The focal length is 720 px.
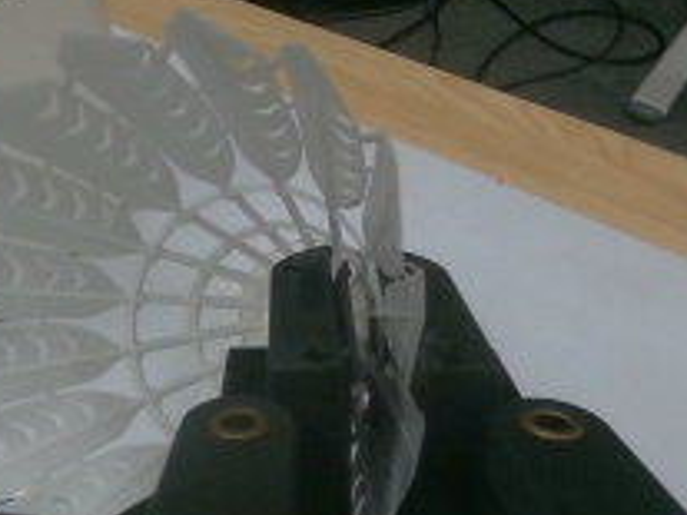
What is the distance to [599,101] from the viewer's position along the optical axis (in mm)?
1457

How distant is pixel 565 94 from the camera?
1.467 m

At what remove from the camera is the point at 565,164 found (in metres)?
0.437

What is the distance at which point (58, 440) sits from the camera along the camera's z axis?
14.7 centimetres

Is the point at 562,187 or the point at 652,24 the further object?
the point at 652,24

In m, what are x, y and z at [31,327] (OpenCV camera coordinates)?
(-0.068, 0.015, 0.152)

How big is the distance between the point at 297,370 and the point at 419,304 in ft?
0.072

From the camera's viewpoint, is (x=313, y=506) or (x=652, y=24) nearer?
(x=313, y=506)

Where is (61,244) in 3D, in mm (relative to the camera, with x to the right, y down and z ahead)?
(-60, -3, 150)

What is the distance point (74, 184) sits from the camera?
145mm

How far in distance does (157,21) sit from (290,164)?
42.2 centimetres

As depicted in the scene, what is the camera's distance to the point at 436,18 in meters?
1.647

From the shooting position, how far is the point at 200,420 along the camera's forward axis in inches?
2.80

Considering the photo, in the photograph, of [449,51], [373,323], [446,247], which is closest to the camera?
[373,323]

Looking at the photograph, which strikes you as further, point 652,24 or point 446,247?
point 652,24

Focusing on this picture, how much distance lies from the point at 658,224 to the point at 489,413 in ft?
1.195

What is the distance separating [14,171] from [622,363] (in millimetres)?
270

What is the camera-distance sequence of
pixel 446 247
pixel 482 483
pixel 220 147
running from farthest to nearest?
pixel 446 247, pixel 220 147, pixel 482 483

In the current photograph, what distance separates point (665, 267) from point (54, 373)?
29.9cm

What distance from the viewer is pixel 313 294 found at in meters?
0.097

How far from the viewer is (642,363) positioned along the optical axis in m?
0.323

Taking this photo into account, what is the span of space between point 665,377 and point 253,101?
0.799 feet

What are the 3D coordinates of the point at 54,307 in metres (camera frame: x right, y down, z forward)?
(-0.063, 0.011, 0.152)
